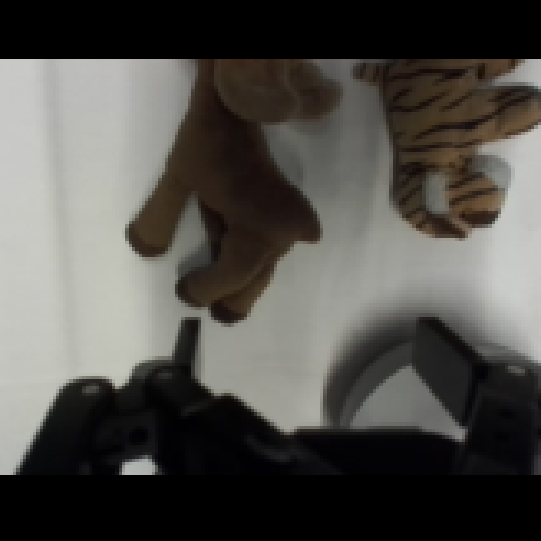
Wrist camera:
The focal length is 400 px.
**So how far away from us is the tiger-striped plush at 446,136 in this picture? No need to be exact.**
10 inches

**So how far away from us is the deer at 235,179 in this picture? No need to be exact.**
9 inches

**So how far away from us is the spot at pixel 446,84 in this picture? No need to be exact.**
10 inches

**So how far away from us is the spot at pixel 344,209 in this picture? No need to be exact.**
12 inches

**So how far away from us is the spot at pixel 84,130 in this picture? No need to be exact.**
11 inches

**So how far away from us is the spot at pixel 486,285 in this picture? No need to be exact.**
13 inches

